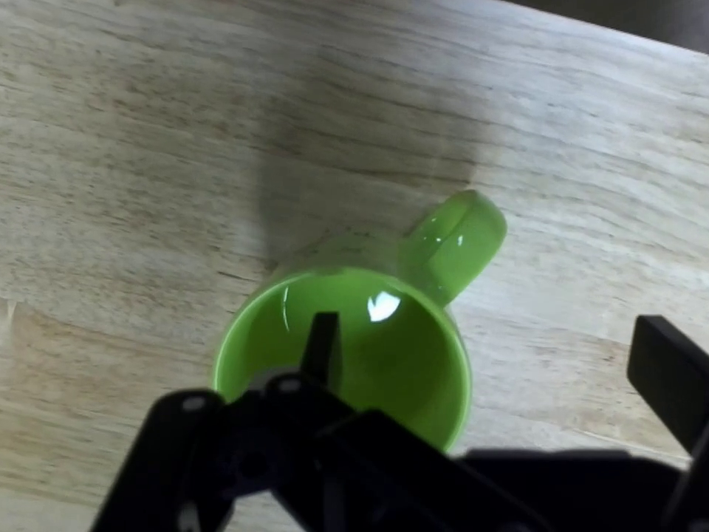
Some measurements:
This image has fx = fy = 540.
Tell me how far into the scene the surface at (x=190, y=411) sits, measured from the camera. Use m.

0.106 m

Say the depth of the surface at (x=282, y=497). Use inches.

4.6 in

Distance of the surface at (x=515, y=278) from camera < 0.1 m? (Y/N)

N

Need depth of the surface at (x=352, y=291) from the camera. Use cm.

26.5 cm

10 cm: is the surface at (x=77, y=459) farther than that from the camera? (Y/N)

Y

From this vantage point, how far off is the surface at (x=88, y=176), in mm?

264 mm

